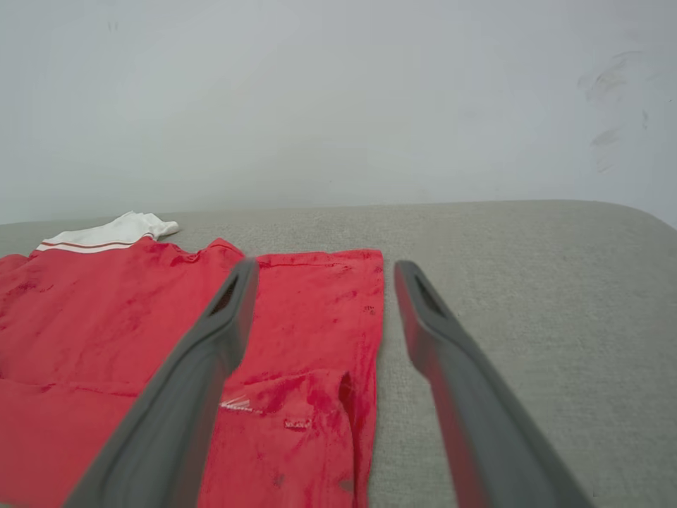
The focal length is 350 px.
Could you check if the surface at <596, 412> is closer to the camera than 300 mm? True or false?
True.
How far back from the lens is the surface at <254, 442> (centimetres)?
20.2 cm.
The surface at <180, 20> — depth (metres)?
0.494 m.
